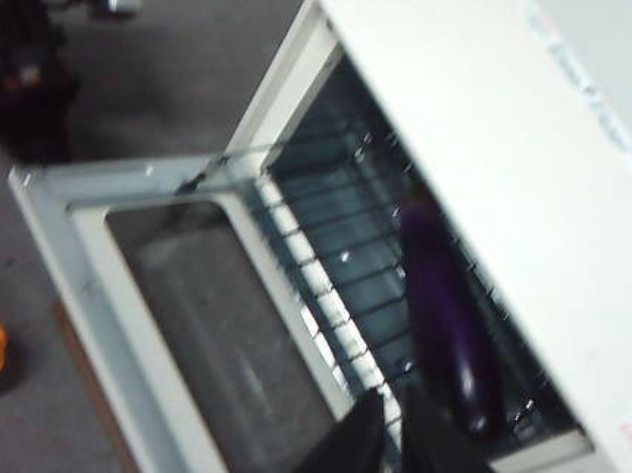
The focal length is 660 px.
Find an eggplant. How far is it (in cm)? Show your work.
Location: (449, 318)
Edge pixels: (413, 336), (480, 309)
Span in pixels = sqrt((480 - 413)^2 + (336 - 309)^2) = 72 px
Real span: about 4.8 cm
Distance from the camera = focal length * real span / span in pixels = 660 * 4.8 / 72 = 44.0 cm
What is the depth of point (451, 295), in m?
0.427
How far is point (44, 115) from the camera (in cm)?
36.8
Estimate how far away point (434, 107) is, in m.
0.384
